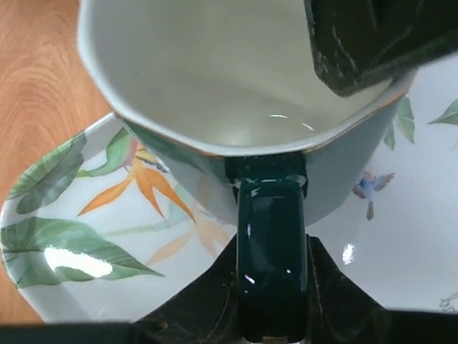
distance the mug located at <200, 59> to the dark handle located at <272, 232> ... 7 cm
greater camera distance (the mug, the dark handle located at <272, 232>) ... the mug
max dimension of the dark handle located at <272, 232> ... 4 cm
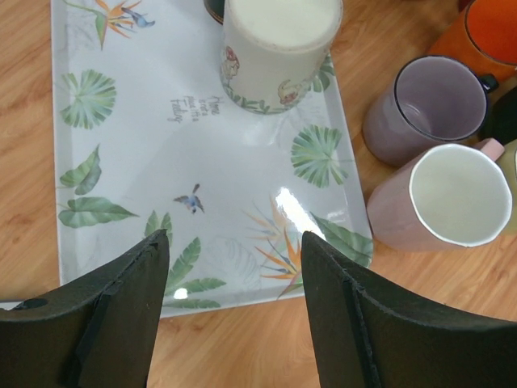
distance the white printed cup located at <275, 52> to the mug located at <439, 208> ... 20 cm
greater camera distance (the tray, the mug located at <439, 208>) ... the tray
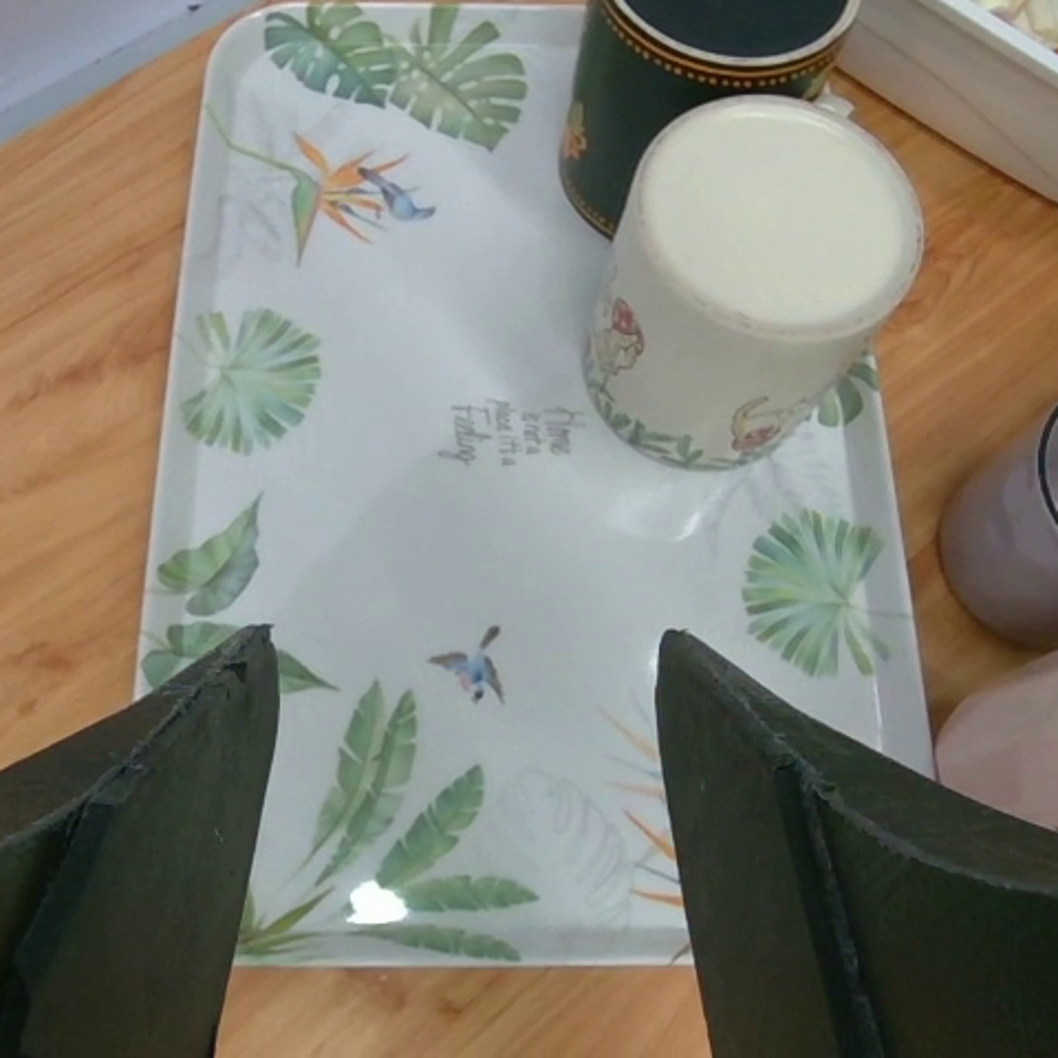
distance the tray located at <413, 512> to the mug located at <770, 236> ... 18 cm
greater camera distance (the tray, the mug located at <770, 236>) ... the tray
